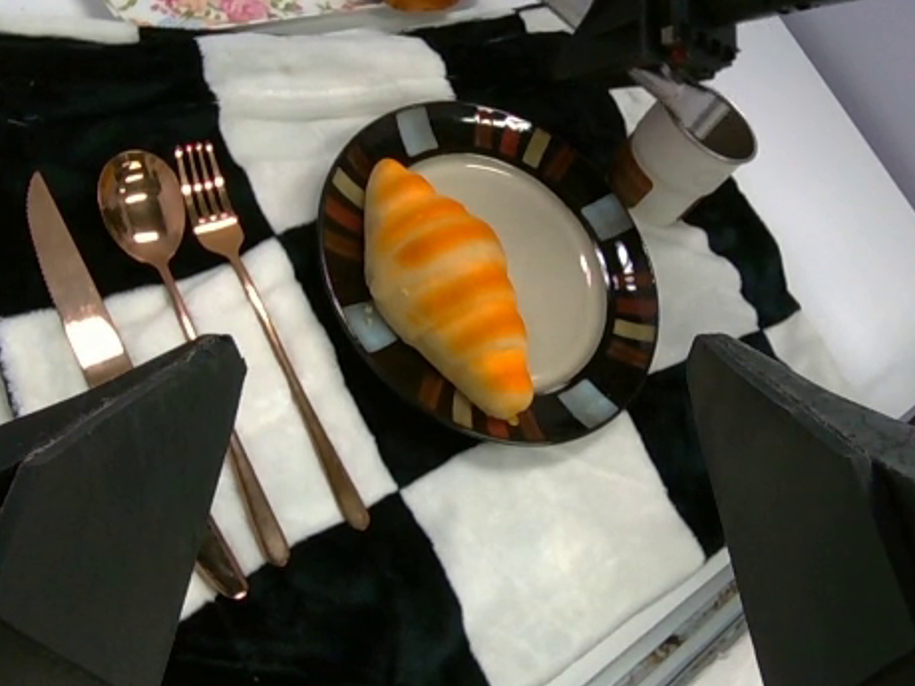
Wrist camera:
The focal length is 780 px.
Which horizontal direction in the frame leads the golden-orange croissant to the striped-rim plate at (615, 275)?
right
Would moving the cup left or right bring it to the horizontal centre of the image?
left
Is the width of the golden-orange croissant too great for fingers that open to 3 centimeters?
yep
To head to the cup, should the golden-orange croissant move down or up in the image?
up
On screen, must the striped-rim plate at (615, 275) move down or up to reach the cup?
up
